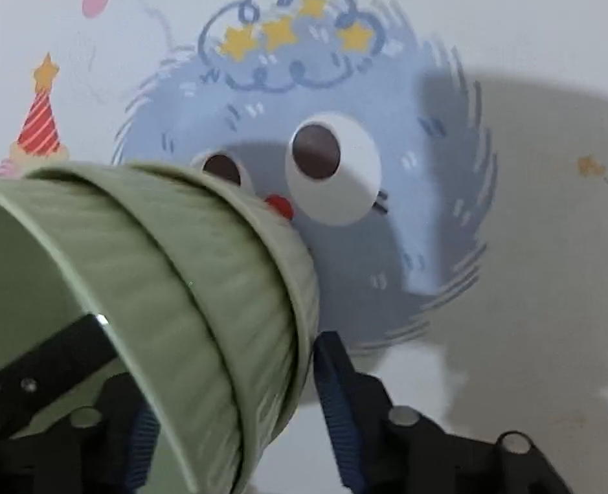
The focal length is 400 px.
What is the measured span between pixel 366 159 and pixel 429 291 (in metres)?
0.057

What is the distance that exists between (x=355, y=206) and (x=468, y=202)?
45 millimetres

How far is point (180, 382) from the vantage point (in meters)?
0.067

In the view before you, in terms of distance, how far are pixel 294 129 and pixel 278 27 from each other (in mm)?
47

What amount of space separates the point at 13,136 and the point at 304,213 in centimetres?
22.7

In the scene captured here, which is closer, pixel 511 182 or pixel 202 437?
pixel 202 437

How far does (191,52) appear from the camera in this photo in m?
0.168

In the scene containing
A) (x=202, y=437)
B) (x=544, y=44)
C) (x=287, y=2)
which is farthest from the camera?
(x=287, y=2)

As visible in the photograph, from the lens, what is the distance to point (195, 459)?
2.60 inches

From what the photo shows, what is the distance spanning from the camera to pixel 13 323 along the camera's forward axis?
0.125 m

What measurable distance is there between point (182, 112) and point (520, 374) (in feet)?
0.635

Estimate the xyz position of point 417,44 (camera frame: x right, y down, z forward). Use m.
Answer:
(0.047, -0.077, 0.137)

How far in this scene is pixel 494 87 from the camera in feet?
0.428

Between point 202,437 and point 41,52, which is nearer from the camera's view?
point 202,437

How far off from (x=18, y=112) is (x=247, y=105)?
0.190 metres

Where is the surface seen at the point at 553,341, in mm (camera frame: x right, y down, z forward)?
(106, 39, 139)

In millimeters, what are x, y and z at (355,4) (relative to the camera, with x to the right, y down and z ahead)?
(24, -98, 140)

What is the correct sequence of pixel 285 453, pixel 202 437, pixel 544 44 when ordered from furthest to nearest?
pixel 285 453, pixel 544 44, pixel 202 437

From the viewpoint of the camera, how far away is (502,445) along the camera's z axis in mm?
70

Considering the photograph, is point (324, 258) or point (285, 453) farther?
point (285, 453)

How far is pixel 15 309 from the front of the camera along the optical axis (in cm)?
12.5

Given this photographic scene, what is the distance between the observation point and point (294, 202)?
6.50 inches

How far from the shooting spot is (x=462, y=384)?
0.155 metres
